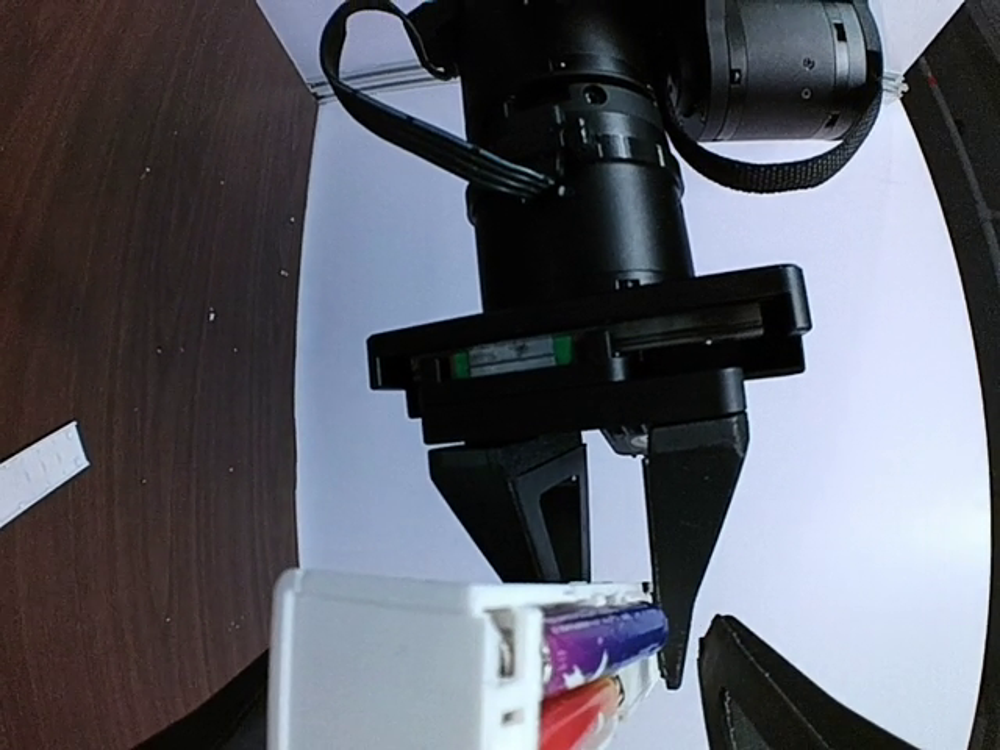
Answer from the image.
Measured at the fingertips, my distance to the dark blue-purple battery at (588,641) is 43 mm.
